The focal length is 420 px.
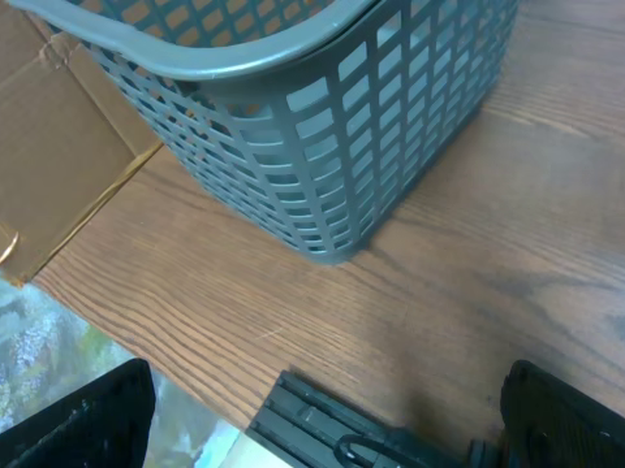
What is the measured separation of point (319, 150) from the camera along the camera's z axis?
273 mm

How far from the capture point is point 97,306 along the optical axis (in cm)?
48.7

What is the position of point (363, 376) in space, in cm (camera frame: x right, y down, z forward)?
(4.6, 12.7, 37.6)

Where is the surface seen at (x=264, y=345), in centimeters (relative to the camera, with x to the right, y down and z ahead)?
(-4.6, 10.9, 41.5)

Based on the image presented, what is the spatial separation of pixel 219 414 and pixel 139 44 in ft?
1.021

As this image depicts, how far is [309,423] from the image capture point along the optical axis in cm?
34.5

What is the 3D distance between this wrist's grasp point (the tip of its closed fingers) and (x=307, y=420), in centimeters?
27.9

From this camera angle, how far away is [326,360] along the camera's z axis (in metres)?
0.392

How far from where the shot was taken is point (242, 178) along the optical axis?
12.88 inches

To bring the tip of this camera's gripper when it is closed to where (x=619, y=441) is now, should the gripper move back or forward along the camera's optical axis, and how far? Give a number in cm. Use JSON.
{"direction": "back", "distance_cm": 3.7}

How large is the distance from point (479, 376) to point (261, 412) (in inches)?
7.44

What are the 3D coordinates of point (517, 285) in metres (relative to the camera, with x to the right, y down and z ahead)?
(0.192, 0.048, 0.390)

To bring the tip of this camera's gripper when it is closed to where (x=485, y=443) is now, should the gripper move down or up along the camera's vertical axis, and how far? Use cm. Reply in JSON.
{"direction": "down", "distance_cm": 13.0}

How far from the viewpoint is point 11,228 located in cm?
49.6

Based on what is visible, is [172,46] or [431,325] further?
[431,325]

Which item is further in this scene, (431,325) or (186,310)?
(186,310)

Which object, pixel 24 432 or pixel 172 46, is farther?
pixel 172 46

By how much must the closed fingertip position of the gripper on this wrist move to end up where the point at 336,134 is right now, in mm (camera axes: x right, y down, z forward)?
(14, -96, 172)

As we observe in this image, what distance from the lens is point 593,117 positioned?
0.479 meters

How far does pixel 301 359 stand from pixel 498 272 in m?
0.205

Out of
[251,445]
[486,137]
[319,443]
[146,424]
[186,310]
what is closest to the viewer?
[146,424]

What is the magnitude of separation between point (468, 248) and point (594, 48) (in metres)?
0.360

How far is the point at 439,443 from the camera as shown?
0.332 meters

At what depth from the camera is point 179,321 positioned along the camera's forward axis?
451 mm

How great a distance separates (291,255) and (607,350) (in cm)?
30.4

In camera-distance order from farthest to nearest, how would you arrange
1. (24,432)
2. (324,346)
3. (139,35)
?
(324,346), (139,35), (24,432)

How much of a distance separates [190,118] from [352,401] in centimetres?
26.4
